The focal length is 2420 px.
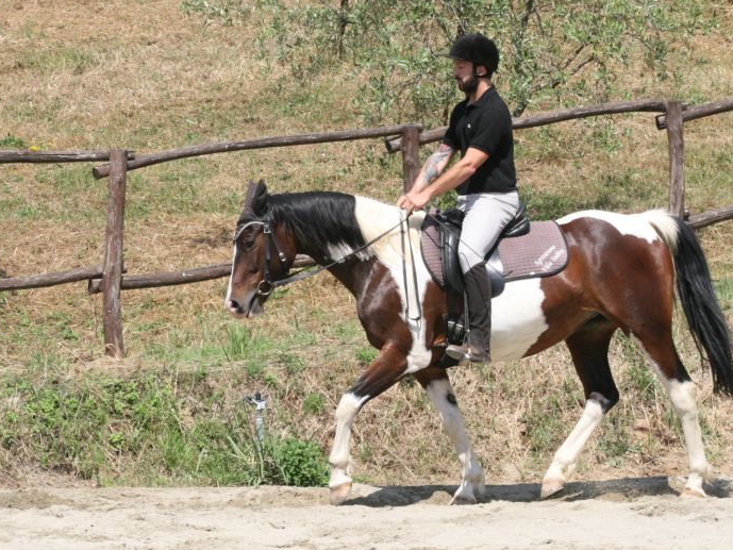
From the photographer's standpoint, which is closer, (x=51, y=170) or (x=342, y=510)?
(x=342, y=510)

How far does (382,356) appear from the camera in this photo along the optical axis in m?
14.2

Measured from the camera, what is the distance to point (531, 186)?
101ft

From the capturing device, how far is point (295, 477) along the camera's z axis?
53.2 ft

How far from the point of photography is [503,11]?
2536cm

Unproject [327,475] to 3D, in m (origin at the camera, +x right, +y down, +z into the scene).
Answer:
(-0.27, 1.36, 16.39)

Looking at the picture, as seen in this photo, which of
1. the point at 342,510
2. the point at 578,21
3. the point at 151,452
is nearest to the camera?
the point at 342,510

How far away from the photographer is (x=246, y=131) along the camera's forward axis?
35.3 meters

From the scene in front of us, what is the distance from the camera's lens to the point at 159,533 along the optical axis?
13092mm

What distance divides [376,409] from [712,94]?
57.8 feet

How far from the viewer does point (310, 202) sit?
47.2 feet

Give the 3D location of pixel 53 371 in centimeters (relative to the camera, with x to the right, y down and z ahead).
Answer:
(-227, 70, 1758)

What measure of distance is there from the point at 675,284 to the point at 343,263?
2259mm

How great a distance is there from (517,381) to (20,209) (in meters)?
12.9

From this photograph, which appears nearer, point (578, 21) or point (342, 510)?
point (342, 510)

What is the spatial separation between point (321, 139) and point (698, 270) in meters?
6.10

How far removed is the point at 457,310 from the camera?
47.0ft

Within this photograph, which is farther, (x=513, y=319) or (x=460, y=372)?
(x=460, y=372)

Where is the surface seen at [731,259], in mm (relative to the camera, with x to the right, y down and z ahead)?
(3738, -163, 24784)

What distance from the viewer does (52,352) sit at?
18.6 m

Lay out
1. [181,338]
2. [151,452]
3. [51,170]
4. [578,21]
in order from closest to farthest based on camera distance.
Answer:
[151,452], [181,338], [578,21], [51,170]

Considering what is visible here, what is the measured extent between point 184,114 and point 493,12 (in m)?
12.1

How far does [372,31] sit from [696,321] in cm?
1284
